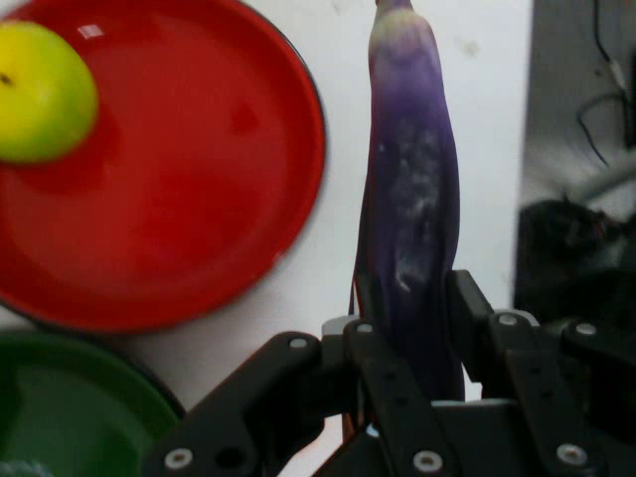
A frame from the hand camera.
* **the eggplant at pixel (412, 198) distance from lens:** 190 millimeters.
* **the point at (143, 210) distance from lens:** 383 millimeters.
* **the point at (410, 91) distance from lens:** 196 millimeters.
* **the point at (260, 238) distance from lens:** 377 millimeters.
* **the point at (260, 287) distance from lens:** 381 millimeters.
* **the point at (51, 333) distance from lens:** 340 millimeters.
